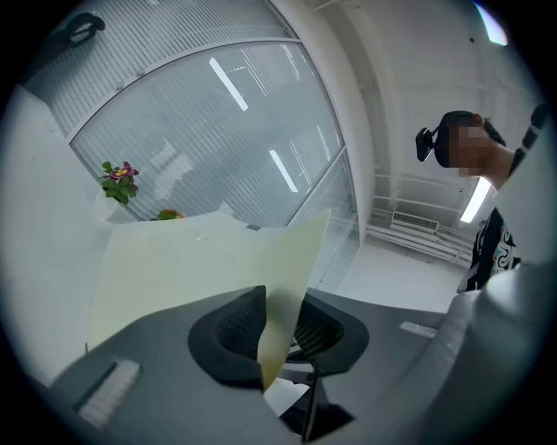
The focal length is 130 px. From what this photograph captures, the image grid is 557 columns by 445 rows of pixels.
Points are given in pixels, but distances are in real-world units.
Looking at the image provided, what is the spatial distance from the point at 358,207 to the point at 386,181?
1.059m

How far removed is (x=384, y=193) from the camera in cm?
215.6

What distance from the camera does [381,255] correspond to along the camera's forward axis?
2.007 metres

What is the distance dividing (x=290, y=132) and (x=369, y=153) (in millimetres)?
1811

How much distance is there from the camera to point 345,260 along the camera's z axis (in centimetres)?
190.9

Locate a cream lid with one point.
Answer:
(192,270)

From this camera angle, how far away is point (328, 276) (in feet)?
5.210

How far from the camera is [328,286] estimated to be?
1667mm

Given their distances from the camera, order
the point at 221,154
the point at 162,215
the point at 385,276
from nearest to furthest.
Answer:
the point at 162,215, the point at 221,154, the point at 385,276

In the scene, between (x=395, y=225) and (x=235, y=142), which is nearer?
(x=235, y=142)

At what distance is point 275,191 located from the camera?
29.96 inches

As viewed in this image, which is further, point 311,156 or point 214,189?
point 311,156

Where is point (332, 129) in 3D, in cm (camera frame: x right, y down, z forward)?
(49.7, -83.5, 99.7)

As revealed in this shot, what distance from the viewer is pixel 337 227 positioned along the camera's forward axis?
1.459m

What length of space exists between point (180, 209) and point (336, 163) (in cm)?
130.4

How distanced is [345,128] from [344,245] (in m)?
1.476

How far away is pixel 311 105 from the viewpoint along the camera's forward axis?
767mm

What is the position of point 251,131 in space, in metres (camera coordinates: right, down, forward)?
(-0.126, -0.447, 0.570)
